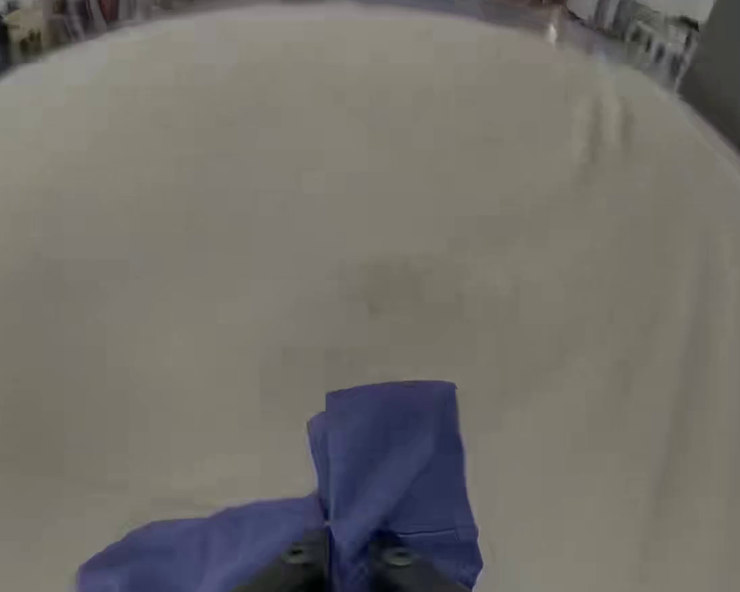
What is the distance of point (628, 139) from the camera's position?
1.291 ft

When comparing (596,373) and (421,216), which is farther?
(421,216)

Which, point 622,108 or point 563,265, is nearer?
point 563,265

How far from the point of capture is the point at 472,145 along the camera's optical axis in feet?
1.027

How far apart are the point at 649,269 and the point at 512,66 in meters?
0.388

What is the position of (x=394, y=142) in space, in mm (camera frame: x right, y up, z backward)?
(21, 126, -305)

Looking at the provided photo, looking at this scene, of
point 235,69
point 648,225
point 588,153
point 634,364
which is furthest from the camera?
point 235,69

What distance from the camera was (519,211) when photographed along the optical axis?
0.266 m

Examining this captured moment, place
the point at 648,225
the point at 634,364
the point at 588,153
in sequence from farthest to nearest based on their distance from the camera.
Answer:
the point at 588,153, the point at 648,225, the point at 634,364

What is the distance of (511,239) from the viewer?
24.9 centimetres

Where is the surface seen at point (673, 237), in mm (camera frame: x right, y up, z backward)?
(273, 66, -281)

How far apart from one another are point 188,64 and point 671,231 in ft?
1.923

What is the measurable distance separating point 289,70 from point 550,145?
290mm

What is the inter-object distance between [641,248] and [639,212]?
5.4 centimetres

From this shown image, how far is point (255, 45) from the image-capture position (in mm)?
470

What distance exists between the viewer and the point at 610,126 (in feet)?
1.330

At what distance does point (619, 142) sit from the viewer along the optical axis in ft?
1.246

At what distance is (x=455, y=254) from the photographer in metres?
0.251

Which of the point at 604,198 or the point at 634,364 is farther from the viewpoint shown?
the point at 604,198

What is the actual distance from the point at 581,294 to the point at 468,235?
0.085m

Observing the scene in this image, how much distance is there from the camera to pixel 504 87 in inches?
16.53

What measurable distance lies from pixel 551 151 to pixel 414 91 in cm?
15.0

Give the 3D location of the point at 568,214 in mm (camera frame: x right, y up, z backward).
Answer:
(151, 67, -272)
